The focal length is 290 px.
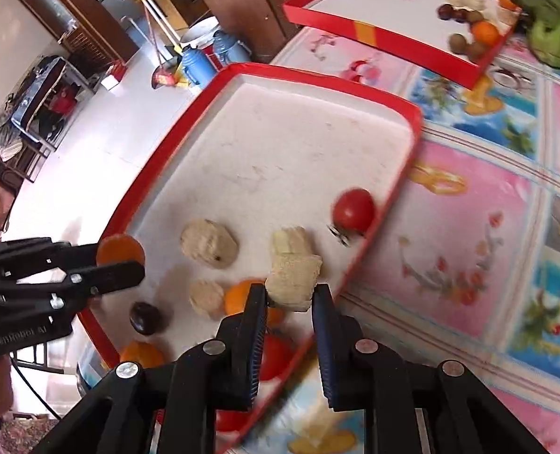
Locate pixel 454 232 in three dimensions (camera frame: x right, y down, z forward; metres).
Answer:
(0.119, 0.004, 0.172)

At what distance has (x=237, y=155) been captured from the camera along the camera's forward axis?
0.827 feet

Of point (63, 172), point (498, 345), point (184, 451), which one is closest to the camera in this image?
point (184, 451)

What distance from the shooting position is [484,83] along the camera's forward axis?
201 millimetres

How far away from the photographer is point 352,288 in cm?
18.6

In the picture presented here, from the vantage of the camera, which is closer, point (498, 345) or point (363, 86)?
point (498, 345)

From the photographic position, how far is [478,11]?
0.669 feet

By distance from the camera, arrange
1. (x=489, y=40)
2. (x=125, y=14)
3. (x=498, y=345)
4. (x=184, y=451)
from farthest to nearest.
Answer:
1. (x=125, y=14)
2. (x=489, y=40)
3. (x=498, y=345)
4. (x=184, y=451)

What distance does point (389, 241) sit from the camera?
0.19 m

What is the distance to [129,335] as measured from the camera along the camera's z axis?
8.72 inches

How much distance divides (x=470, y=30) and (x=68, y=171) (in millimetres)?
2911

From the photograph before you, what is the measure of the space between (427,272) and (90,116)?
331.5cm

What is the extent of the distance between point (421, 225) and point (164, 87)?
230.9 centimetres

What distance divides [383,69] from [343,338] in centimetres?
26.9

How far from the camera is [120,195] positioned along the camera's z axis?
1.60 metres

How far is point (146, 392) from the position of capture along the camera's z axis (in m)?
0.06

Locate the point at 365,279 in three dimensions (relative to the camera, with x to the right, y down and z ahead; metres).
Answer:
(0.057, 0.035, 0.186)

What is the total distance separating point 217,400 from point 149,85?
263.0cm

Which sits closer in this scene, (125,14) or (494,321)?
(494,321)

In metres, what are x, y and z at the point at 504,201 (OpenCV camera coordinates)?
(0.163, -0.017, 0.163)

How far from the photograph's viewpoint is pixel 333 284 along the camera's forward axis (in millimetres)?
188

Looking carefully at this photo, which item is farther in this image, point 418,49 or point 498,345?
point 418,49

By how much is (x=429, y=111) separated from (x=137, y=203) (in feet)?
0.92
